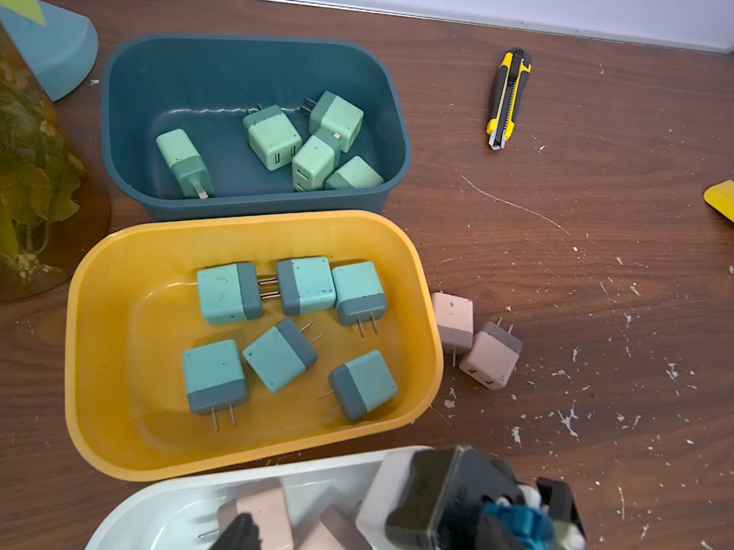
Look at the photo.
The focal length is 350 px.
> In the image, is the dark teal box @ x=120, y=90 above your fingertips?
Yes.
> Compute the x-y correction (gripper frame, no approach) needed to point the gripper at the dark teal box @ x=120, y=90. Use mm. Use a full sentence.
The in-plane displacement from the gripper axis to the dark teal box @ x=120, y=90 amounts to 201 millimeters left and 117 millimeters up.
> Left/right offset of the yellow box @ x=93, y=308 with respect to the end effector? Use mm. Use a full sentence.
The TCP must translate sideways to align with the yellow box @ x=93, y=308, by 186 millimeters left.
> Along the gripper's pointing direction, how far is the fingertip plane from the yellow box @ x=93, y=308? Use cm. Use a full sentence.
In the pointing direction, the distance still to close between the jaws and the yellow box @ x=93, y=308 is 15.8 centimeters.
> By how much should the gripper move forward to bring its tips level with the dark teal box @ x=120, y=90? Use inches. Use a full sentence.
The approach depth from the fingertips to the dark teal box @ x=120, y=90 is about 11.1 inches.
